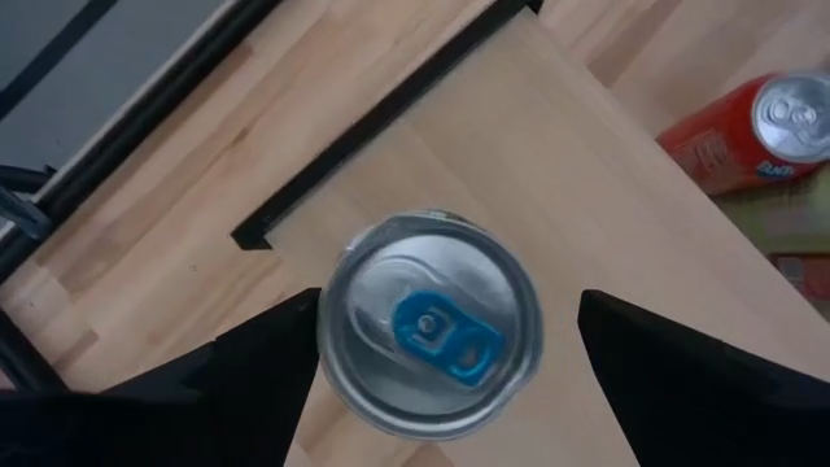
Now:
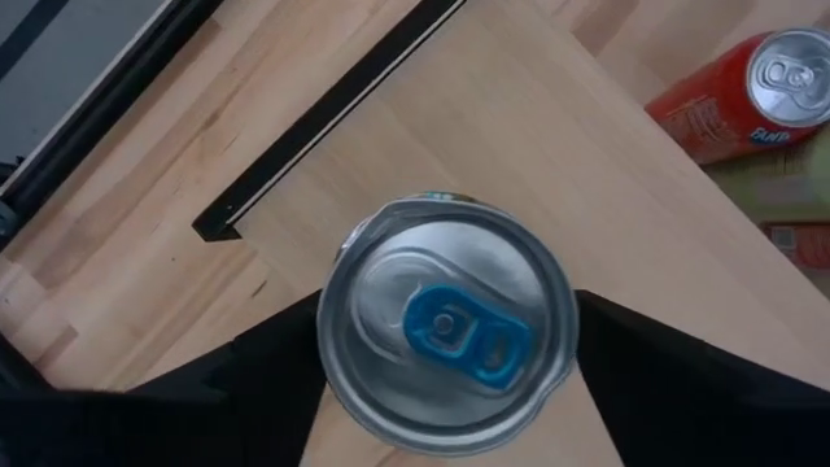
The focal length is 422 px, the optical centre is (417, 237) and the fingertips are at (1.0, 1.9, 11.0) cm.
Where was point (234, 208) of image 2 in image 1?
[270, 219]
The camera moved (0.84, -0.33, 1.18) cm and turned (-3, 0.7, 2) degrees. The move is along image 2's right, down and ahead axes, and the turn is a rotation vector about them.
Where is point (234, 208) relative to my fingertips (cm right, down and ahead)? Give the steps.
In image 1: (270, 219)
Lens distortion: small
Without the rotation = (270, 219) rotated by (3, -0.7, -2) degrees = (263, 202)
Shift in x = 263 - 234 = 29 px
Pixels from centre = 263 - 417 = -154 px
Depth = (focal length · move right - pixels from centre · move ahead) / shift = (422 · 0.84 - (-154) · 1.18) / 29 = (354.48 - (-181.72)) / 29 = 536.2 / 29 = 18.5 cm
Right of the camera = (x - centre x) · depth / focal length = (234 - 417) · 18.5 / 422 = -8.0 cm
Down from the camera = (y - centre y) · depth / focal length = (208 - 237) · 18.5 / 422 = -1.3 cm
Offset = (right, down, depth) - fingertips = (-8.0, -1.3, 18.5) - (1.0, 1.9, 11.0) = (-9.0, -3.2, 7.5) cm
Is that point where the fingertips would close? no
